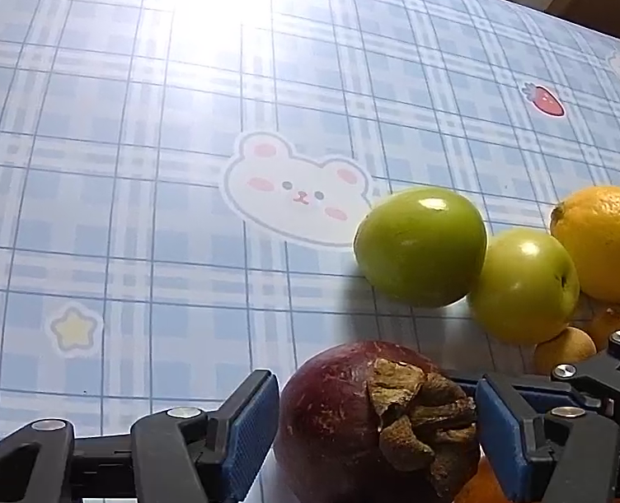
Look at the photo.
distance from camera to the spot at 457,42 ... 34 cm
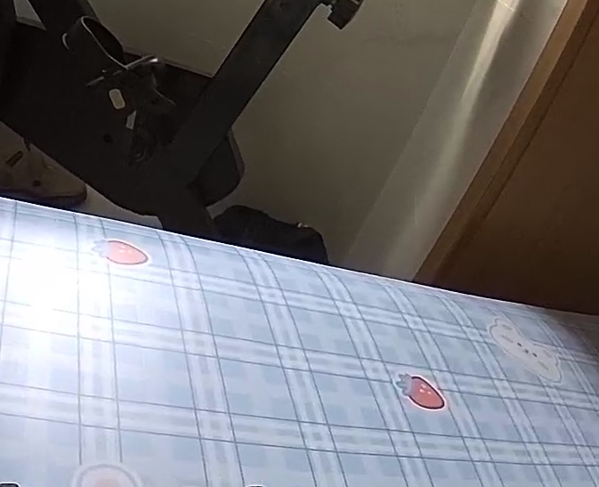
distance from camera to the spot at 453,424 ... 35 cm
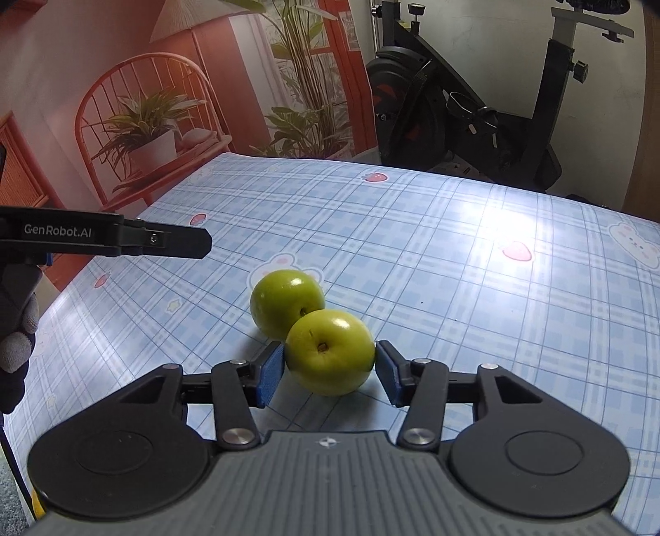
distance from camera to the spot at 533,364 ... 14 cm
